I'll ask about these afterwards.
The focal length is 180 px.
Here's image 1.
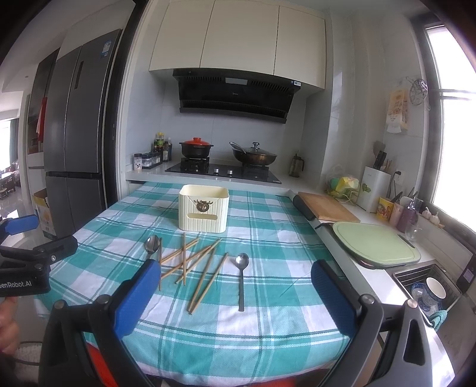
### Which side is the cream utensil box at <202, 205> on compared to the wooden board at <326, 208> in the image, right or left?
left

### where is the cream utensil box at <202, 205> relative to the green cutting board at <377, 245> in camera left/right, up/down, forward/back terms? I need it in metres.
0.590 m left, 0.137 m up, 0.094 m forward

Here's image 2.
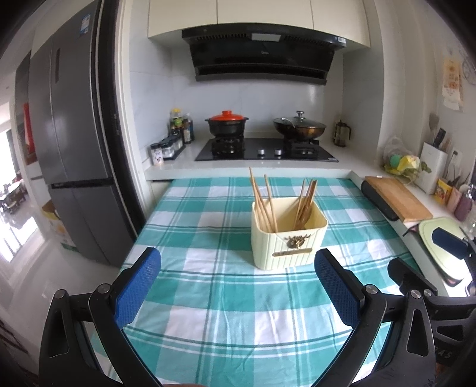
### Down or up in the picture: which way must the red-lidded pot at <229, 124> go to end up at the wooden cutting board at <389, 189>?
down

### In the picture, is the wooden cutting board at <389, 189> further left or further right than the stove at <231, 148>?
right

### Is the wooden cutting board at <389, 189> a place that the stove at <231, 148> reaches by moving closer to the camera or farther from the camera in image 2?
closer

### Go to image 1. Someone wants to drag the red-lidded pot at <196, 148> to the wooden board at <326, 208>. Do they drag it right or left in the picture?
right

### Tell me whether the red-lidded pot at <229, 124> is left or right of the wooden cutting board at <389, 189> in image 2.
left

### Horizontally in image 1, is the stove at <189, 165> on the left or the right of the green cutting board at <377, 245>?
left

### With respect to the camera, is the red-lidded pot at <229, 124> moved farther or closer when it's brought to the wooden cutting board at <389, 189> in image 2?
closer

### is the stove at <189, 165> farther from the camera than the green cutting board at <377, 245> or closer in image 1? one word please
farther

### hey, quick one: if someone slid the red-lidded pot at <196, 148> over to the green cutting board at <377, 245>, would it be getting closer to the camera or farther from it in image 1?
closer

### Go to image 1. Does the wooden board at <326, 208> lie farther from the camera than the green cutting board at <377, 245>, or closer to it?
farther

